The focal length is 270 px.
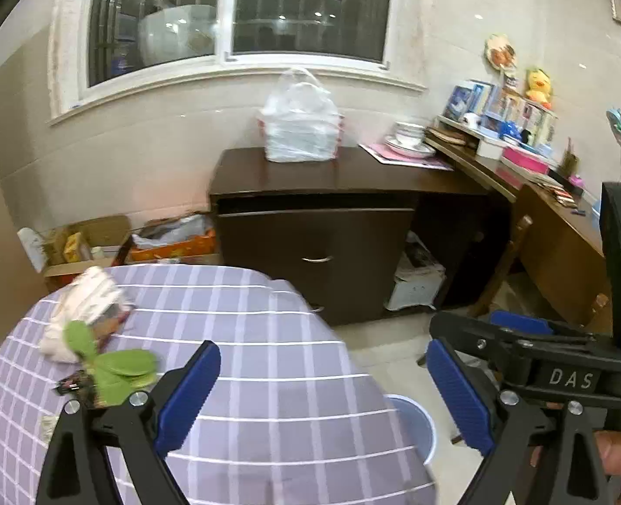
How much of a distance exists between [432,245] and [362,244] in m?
0.52

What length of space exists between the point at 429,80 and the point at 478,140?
34.0 centimetres

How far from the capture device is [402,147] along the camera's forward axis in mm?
940

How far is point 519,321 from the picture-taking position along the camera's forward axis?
16.1 cm

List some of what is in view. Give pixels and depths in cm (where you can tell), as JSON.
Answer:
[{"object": "purple checked tablecloth", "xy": [276, 369], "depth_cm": 22.6}, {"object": "wooden desk", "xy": [559, 220]}, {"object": "small dark wrapper", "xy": [76, 389]}, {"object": "crumpled white wrapper", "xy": [85, 307]}, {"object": "dark cabinet", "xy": [320, 247], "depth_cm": 78.2}, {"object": "white plastic bag", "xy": [299, 124], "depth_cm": 74.9}]

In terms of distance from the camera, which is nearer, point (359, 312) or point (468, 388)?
point (468, 388)

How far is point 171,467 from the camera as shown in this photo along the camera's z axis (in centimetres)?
14.0

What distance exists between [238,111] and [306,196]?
489 mm

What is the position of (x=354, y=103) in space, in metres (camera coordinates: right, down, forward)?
(0.166, -0.590, 0.933)

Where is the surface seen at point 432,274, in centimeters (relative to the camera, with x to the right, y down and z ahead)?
(49.9, 8.8, 102.1)

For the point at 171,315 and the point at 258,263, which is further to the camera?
the point at 258,263

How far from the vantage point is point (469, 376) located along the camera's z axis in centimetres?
7.3

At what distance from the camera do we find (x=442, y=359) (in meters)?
0.09

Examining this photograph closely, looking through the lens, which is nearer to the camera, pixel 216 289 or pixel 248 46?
pixel 216 289

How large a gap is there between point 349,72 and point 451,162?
544mm

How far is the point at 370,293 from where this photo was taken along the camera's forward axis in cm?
96.3

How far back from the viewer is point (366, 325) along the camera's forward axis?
3.674ft

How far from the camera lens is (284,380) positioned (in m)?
0.22
